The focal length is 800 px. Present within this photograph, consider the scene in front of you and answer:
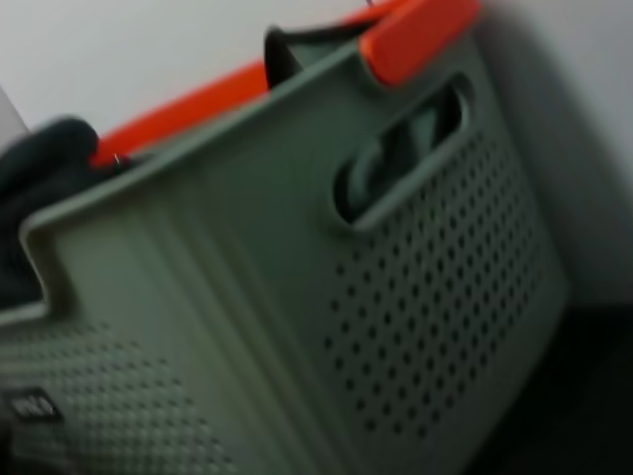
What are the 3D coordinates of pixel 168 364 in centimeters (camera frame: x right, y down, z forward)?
(-5.7, 4.9, 30.9)

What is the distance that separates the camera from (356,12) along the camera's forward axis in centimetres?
45.1

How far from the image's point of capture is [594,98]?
0.41m

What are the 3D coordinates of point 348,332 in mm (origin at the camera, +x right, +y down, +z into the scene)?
(12, 37, 312)

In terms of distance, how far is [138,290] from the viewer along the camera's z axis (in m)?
0.29

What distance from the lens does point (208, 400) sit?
0.31 metres

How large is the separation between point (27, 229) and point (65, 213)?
0.02 metres

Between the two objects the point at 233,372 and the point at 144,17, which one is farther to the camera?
the point at 144,17

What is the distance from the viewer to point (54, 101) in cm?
67.0

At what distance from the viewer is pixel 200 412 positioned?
315 millimetres

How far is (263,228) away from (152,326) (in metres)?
0.06

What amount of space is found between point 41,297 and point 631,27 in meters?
0.29

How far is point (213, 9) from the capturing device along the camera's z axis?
1.696ft

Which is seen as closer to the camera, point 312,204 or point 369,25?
point 312,204

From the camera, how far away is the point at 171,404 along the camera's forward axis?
322 millimetres

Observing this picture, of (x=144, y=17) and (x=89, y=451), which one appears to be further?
(x=144, y=17)

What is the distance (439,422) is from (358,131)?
12.7 centimetres
